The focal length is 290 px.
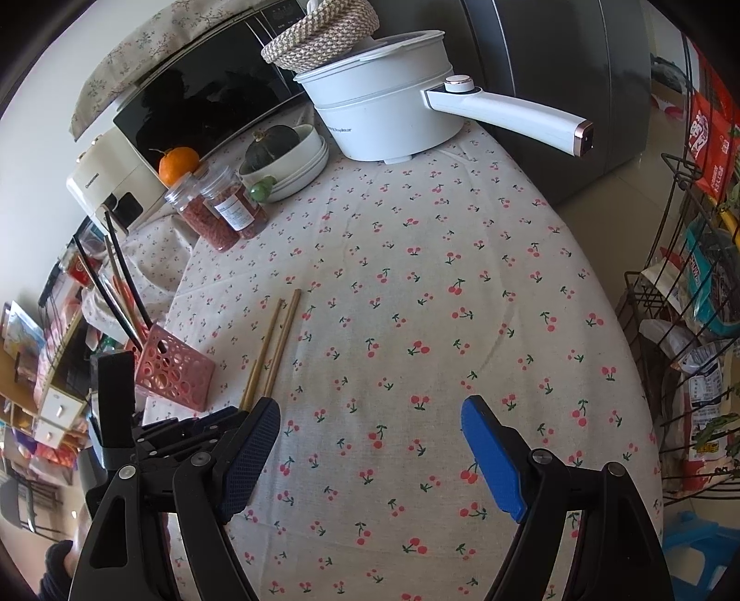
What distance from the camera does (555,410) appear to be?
0.162 m

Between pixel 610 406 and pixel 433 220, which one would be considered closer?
pixel 610 406

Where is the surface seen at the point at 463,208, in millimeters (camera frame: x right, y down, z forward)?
(102, -130, 287)

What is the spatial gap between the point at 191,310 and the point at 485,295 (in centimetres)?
41.3

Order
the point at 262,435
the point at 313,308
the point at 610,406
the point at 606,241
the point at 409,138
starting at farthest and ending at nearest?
the point at 606,241, the point at 409,138, the point at 313,308, the point at 610,406, the point at 262,435

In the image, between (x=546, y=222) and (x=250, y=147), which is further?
(x=250, y=147)

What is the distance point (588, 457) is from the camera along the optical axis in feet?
0.440

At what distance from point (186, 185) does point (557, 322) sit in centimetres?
48.0

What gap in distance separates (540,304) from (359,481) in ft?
0.655

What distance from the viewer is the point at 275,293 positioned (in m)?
0.327

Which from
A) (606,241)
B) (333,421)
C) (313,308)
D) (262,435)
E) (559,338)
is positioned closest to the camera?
(262,435)

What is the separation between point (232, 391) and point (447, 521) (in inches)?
9.66

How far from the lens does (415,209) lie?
1.025 feet

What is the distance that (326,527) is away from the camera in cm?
17.8

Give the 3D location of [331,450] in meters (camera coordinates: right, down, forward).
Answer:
(-0.032, 0.099, 0.211)

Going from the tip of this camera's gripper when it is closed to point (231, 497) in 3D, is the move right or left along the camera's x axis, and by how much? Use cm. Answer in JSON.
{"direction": "left", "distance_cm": 4.2}

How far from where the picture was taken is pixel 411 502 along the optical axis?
6.68 inches

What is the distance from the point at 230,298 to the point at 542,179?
0.640 metres

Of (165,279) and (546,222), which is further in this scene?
(165,279)

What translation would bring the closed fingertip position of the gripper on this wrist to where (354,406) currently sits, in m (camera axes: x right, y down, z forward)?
(-0.016, 0.029, 0.095)

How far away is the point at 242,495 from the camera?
0.235ft

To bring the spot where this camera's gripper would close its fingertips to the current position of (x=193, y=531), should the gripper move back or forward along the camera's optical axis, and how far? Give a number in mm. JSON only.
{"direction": "back", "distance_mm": 86}

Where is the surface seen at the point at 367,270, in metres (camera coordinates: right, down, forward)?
(-0.005, -0.057, 0.291)

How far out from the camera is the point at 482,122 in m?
0.388

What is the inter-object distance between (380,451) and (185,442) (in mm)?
151

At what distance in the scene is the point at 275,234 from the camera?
0.389m

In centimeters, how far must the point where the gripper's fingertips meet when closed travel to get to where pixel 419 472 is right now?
8.9
